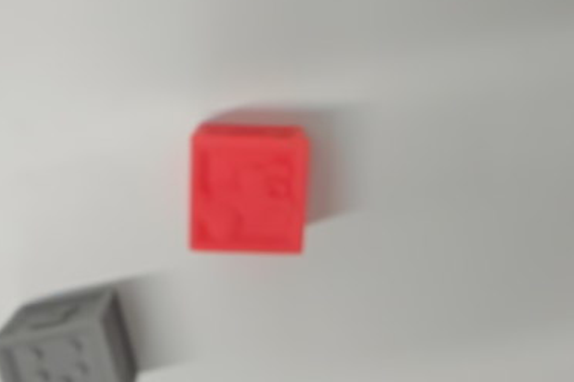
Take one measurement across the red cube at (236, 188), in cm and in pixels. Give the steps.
Physical size ≈ 5.2 cm
Edges: (192, 187), (306, 190)
Size in the image = √((306 − 192)² + (190 − 187)²) = 114 px
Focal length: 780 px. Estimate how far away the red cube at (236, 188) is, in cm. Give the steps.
Distance from the camera = focal length × physical size / size in the image = 780 × 5.2 / 114 = 35.6 cm
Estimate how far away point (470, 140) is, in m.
0.400
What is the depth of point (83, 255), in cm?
41.9
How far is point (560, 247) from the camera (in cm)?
41.5
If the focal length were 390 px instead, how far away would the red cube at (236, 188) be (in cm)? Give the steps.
Distance from the camera = focal length × physical size / size in the image = 390 × 5.2 / 114 = 17.8 cm
